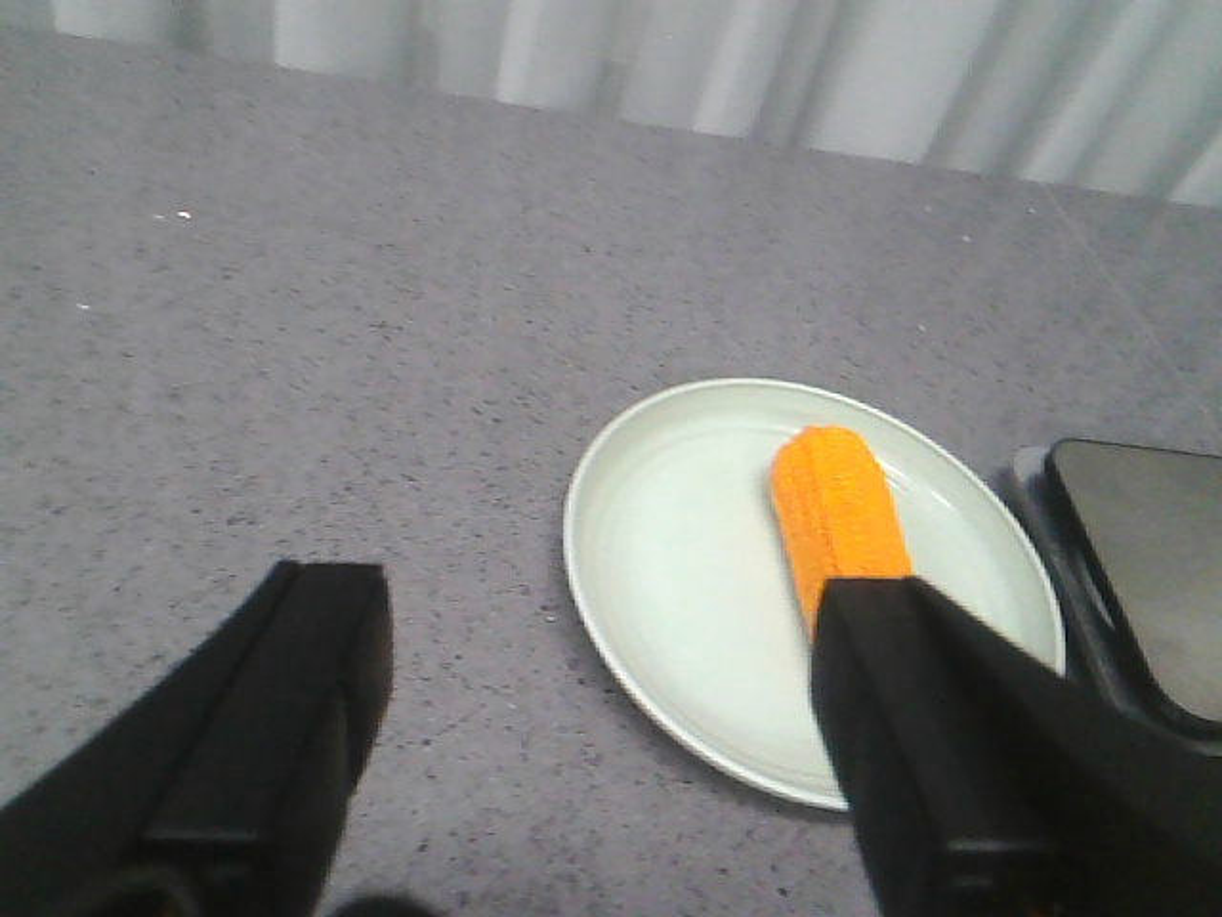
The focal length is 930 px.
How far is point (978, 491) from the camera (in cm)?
41.1
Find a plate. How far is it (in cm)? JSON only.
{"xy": [680, 587], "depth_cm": 37.0}
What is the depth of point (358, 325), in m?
0.452
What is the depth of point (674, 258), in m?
0.549
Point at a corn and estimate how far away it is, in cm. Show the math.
Position in the image: (833, 505)
Opposite edges: (784, 539), (894, 509)
Size in the image = √((894 − 784)² + (539 − 509)²) = 114 px
Actual size ≈ 4.4 cm
Distance from the camera = focal length × actual size / size in the image = 930 × 4.4 / 114 = 35.9 cm
